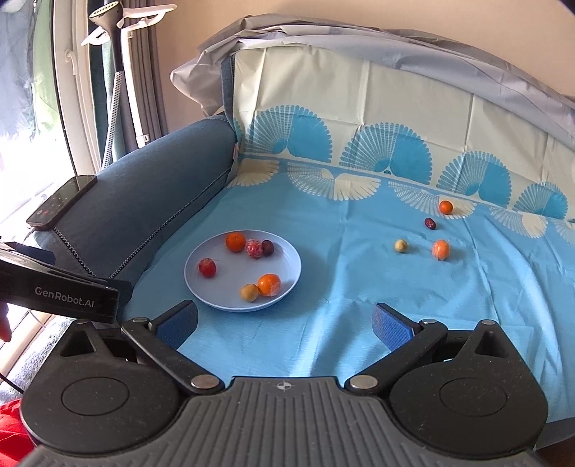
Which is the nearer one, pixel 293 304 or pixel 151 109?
pixel 293 304

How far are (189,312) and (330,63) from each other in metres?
0.76

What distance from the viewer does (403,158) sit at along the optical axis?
27.31 inches

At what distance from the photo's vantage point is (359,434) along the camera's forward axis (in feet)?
0.13

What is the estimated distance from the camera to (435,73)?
0.55 meters

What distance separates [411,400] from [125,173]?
0.55m

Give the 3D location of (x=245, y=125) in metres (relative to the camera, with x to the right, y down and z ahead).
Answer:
(-0.120, -0.347, 0.756)

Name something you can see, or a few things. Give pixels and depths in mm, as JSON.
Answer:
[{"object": "dark fruit", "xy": [430, 223], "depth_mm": 558}, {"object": "wrapped orange", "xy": [441, 250], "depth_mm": 473}, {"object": "phone", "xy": [61, 201], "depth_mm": 339}, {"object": "blue sofa armrest", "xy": [151, 187], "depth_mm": 477}, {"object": "pale blue plate", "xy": [201, 287], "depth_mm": 425}]

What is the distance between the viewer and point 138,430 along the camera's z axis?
3.6 centimetres

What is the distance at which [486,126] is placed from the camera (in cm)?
56.9

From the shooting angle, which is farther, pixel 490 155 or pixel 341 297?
pixel 490 155

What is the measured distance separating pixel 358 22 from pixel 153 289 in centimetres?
93.8

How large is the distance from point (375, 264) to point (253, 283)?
0.733 feet

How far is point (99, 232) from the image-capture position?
35.7 centimetres

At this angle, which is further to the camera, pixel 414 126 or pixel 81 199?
pixel 414 126

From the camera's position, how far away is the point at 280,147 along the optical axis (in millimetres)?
765

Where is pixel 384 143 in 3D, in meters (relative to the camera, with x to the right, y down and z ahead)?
(0.279, -0.277, 0.691)

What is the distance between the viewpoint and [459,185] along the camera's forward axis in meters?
0.67
